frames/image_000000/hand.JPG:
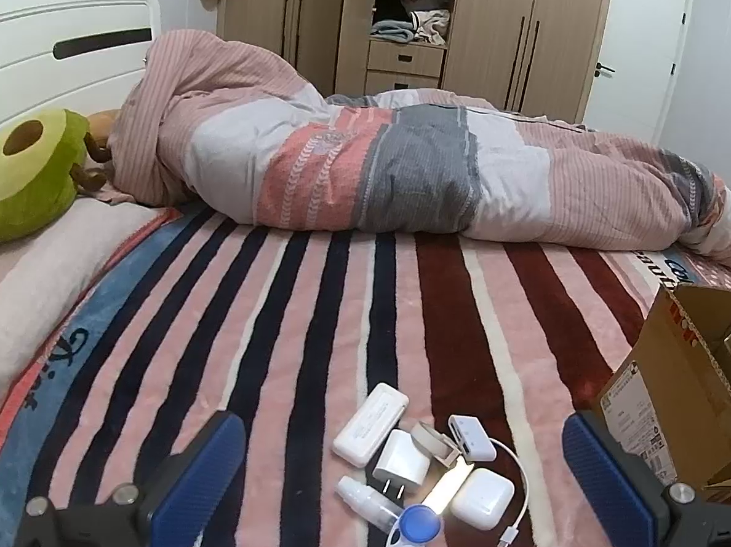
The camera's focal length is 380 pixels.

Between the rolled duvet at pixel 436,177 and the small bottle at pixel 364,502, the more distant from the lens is the rolled duvet.
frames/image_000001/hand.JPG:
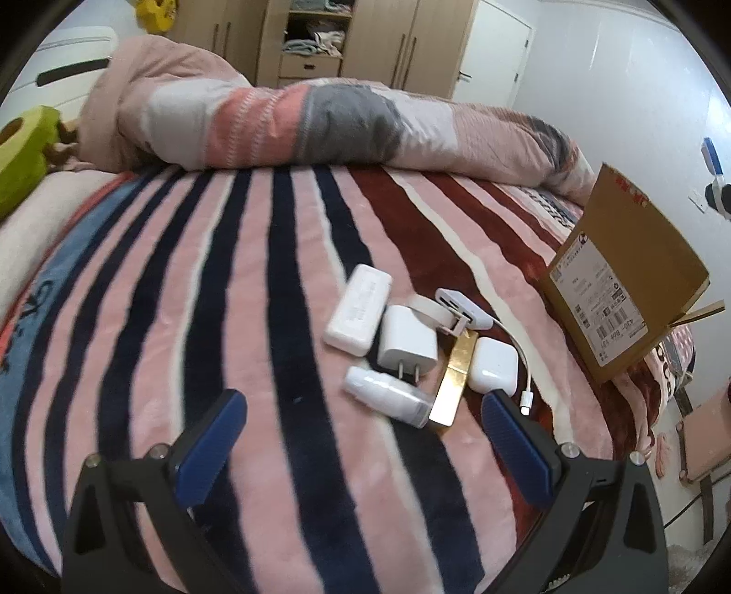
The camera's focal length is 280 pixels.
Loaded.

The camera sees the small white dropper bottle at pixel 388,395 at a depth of seventeen centimetres.
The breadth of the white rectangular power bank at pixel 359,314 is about four centimetres.
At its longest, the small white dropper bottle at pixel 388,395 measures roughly six centimetres.
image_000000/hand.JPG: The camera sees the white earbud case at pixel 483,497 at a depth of twenty-eight centimetres.
